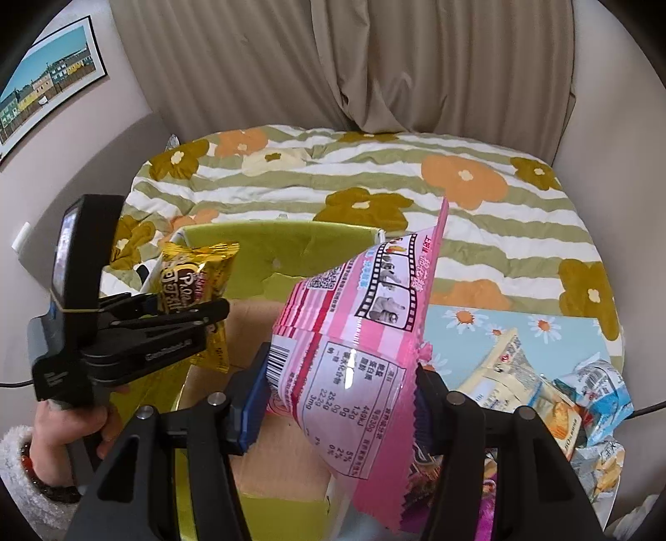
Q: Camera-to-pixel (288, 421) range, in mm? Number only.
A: 227
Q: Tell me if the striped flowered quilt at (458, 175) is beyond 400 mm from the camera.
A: yes
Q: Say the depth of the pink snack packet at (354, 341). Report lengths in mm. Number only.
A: 85
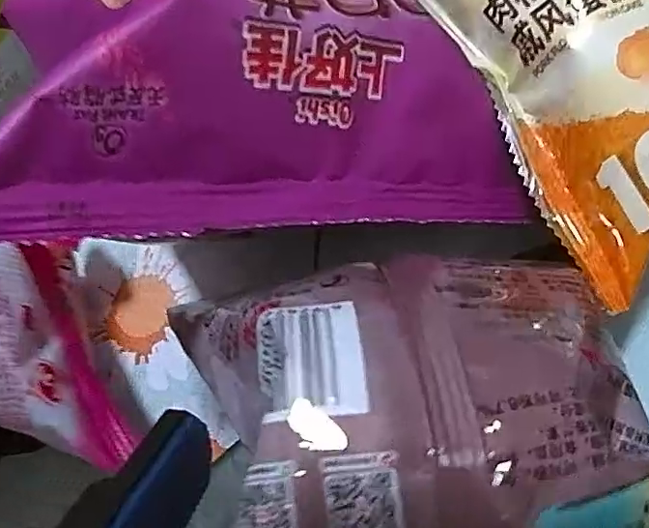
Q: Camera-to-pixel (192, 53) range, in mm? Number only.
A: 103
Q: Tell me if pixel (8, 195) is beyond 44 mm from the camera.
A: yes
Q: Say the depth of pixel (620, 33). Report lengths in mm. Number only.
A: 117
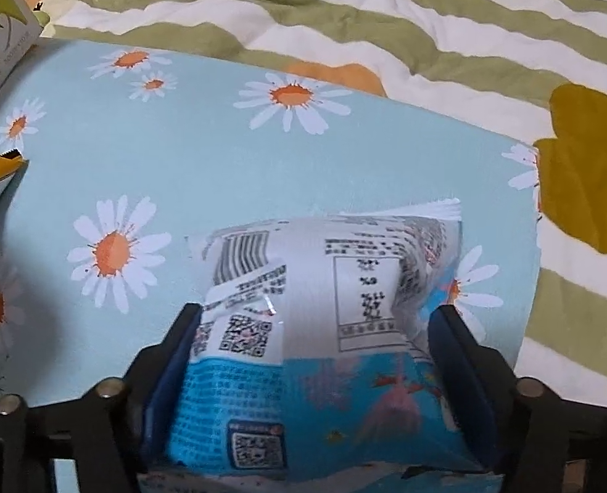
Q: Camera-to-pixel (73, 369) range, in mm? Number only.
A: 151
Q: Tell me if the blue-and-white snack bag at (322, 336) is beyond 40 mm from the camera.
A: yes
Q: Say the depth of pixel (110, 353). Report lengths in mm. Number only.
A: 152
